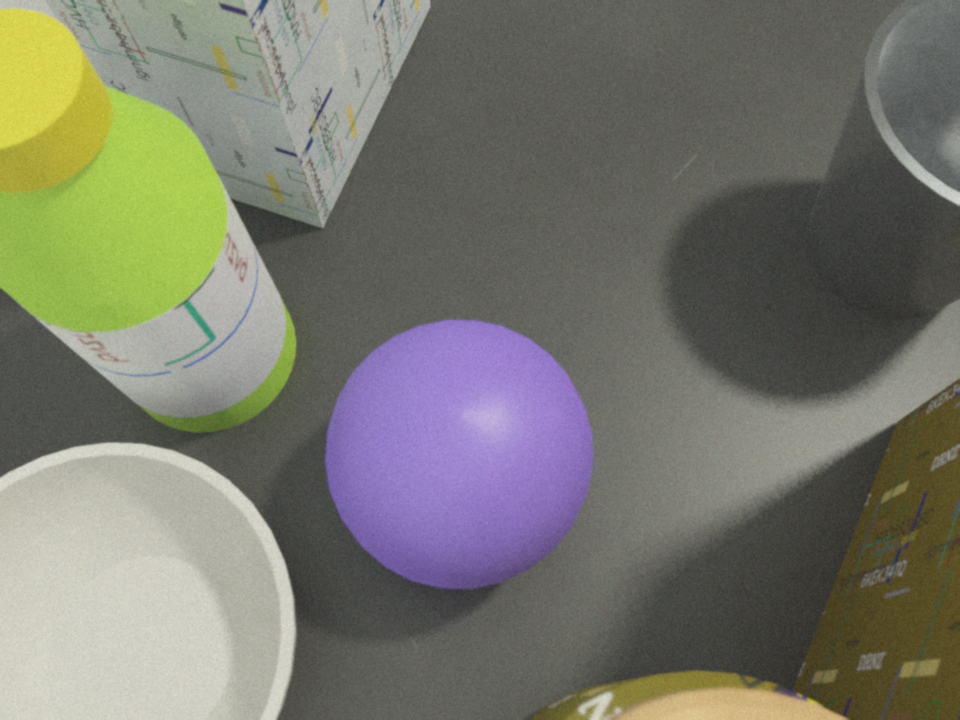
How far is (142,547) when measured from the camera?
0.24m

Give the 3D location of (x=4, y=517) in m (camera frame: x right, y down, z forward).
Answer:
(-0.120, 0.040, 0.226)

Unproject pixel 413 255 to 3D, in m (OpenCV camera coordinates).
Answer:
(-0.021, -0.033, 0.284)

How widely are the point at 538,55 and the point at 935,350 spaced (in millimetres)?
161

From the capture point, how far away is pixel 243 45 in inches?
8.25

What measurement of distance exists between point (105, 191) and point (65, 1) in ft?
0.27

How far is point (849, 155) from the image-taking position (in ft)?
0.76

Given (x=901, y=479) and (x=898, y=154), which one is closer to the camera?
(x=898, y=154)

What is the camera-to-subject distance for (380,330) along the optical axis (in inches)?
10.81

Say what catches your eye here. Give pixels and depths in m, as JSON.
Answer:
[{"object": "ball", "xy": [459, 454], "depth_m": 0.193}]

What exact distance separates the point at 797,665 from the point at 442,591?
0.317 ft

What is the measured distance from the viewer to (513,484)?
0.20 meters

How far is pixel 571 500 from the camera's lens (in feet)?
0.68

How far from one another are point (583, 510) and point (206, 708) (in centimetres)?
11.3

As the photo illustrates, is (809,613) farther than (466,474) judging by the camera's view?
Yes

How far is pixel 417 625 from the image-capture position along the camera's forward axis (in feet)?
0.80

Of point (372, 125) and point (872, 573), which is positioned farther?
point (372, 125)

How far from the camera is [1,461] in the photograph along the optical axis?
0.26 m
